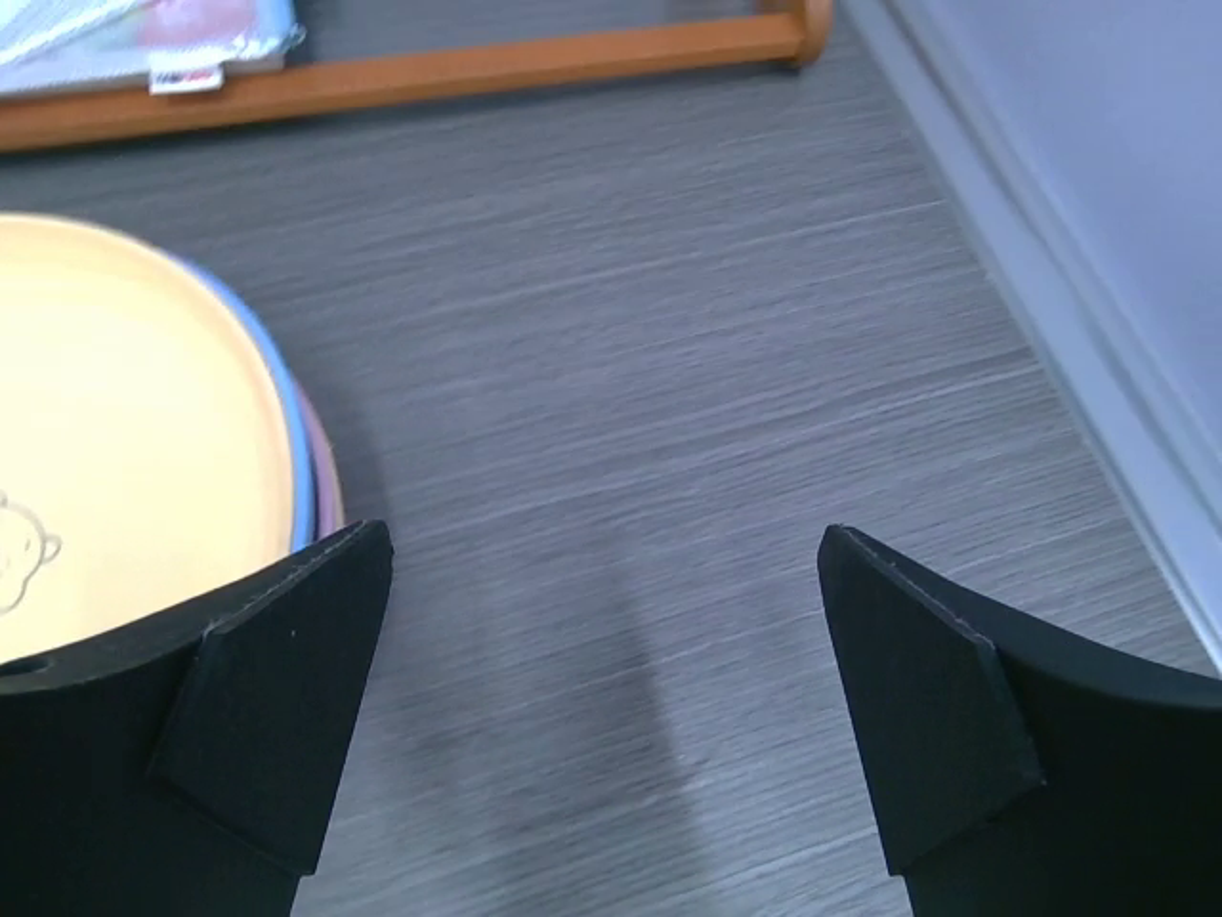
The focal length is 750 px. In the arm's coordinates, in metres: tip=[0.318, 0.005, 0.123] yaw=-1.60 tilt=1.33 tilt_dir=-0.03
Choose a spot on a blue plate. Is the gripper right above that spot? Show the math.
Blue plate: at (298, 440)
Where the gripper would land: (595, 655)
Offset right in the picture ≈ -0.080 m
Offset up in the picture ≈ 0.042 m
Picture right, in the arm's axes = (cos(yaw), sin(yaw)) = (cos(-1.60), sin(-1.60)) = (-0.029, -1.000)
Picture up, in the arm's axes = (-sin(yaw), cos(yaw)) = (1.000, -0.029)
Move = offset right · picture right + offset up · picture up = -0.080 · (-0.029, -1.000) + 0.042 · (1.000, -0.029) = (0.044, 0.079) m
New position = tip + move = (0.318, 0.005) + (0.044, 0.079) = (0.362, 0.084) m
Distance to move = √(0.044² + 0.079²) = 0.090 m
Lined up (within 0.02 m)? 0.090 ≥ 0.02, so no
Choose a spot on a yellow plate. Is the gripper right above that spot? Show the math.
Yellow plate: at (146, 467)
Where the gripper would land: (595, 655)
Offset right in the picture ≈ -0.130 m
Offset up in the picture ≈ 0.040 m
Picture right, in the arm's axes = (cos(yaw), sin(yaw)) = (cos(-1.60), sin(-1.60)) = (-0.029, -1.000)
Picture up, in the arm's axes = (-sin(yaw), cos(yaw)) = (1.000, -0.029)
Move = offset right · picture right + offset up · picture up = -0.130 · (-0.029, -1.000) + 0.040 · (1.000, -0.029) = (0.044, 0.129) m
New position = tip + move = (0.318, 0.005) + (0.044, 0.129) = (0.362, 0.134) m
Distance to move = √(0.044² + 0.129²) = 0.136 m
Lined up (within 0.02 m)? 0.136 ≥ 0.02, so no
